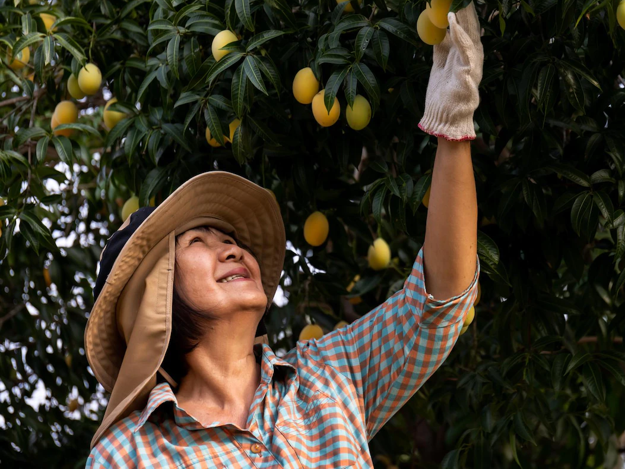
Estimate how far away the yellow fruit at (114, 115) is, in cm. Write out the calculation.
Edge pixels: (113, 97), (110, 130)
Real size: about 10.7 cm
Size in the image = sqrt((113 - 110)^2 + (130 - 97)^2) = 33 px
Focal length: about 880 px
Depth = focal length * real size / size in the image = 880 * 10.7 / 33 = 285.3 cm
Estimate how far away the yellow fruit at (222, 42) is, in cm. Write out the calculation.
Edge pixels: (233, 32), (214, 58)
Real size: about 8.5 cm
Size in the image = sqrt((233 - 214)^2 + (58 - 32)^2) = 32 px
Depth = focal length * real size / size in the image = 880 * 8.5 / 32 = 233.8 cm
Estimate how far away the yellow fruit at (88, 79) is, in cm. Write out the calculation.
Edge pixels: (89, 63), (89, 95)
Real size: about 10.0 cm
Size in the image = 95 - 63 = 32 px
Depth = focal length * real size / size in the image = 880 * 10.0 / 32 = 275.0 cm
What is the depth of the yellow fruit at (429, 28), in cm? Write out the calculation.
Edge pixels: (419, 16), (441, 41)
Real size: about 7.2 cm
Size in the image = sqrt((441 - 419)^2 + (41 - 16)^2) = 33 px
Depth = focal length * real size / size in the image = 880 * 7.2 / 33 = 192.0 cm
